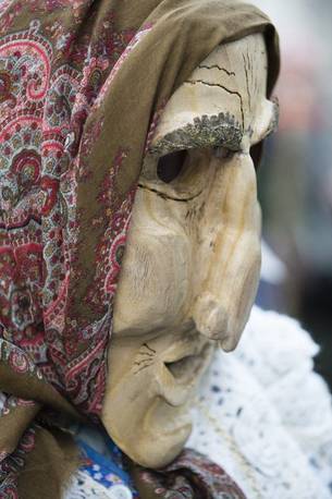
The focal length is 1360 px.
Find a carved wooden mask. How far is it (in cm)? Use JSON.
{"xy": [187, 250], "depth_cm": 74.5}
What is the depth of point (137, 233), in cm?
72.6
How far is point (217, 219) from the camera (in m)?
0.762
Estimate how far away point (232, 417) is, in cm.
85.3
